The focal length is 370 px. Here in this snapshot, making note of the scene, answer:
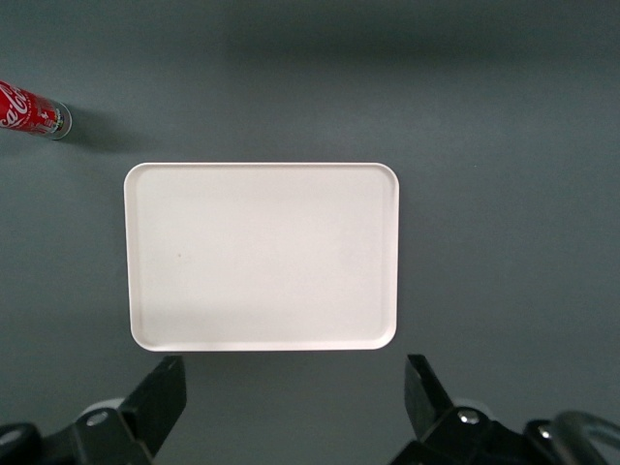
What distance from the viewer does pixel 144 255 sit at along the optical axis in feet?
1.70

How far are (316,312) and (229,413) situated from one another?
197mm

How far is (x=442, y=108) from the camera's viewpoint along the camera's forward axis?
1.706ft

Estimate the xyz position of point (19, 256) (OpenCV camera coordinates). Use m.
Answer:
(-0.409, 0.032, 0.513)

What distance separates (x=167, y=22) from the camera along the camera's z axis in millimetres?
496

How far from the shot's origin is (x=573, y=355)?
56.0 cm

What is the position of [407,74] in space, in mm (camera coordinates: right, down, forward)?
(129, -220, 514)

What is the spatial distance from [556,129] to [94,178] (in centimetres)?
65.4

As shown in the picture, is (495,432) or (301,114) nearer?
(495,432)

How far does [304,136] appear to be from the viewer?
0.52 metres

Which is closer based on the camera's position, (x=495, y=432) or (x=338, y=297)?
(x=495, y=432)

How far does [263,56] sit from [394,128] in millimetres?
205

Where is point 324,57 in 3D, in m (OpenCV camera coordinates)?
(0.013, -0.240, 0.508)

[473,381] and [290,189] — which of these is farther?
[473,381]

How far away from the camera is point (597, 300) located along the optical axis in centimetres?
55.5

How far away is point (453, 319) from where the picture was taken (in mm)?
546

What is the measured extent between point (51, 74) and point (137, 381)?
439 mm

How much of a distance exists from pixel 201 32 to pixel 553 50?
489mm

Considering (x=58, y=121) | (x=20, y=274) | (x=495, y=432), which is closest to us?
(x=495, y=432)

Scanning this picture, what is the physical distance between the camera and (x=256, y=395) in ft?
1.78

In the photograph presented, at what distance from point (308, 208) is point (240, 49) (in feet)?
0.77

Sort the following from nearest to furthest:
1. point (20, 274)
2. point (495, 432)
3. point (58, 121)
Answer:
point (495, 432), point (58, 121), point (20, 274)

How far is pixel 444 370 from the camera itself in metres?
0.55
